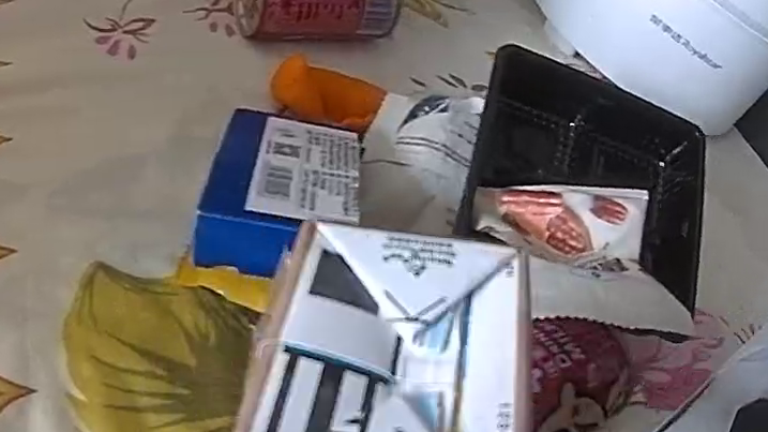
Question: how wide would u say the blue box @ (281, 172) is
Measure in centimeters.
Answer: 5.6 cm

Question: What depth would a depth sensor at the camera report for the blue box @ (281, 172) in centimeters?
Answer: 24.5 cm

